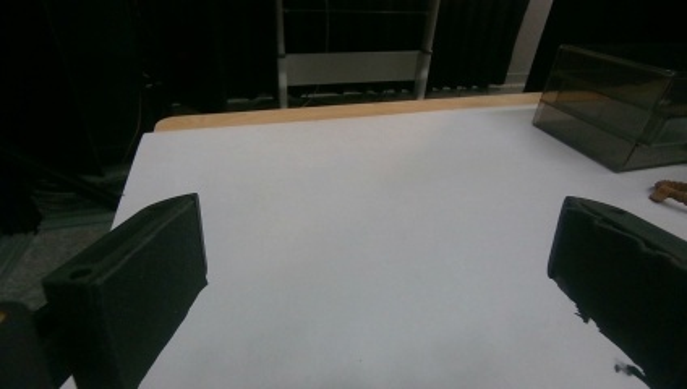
From the lens, point column 264, row 208 is about 295 mm away.
Given point column 514, row 360 and point column 574, row 206, the farther one from the lens is point column 514, row 360.
By my estimate, point column 379, row 269 is 243 mm from the camera.
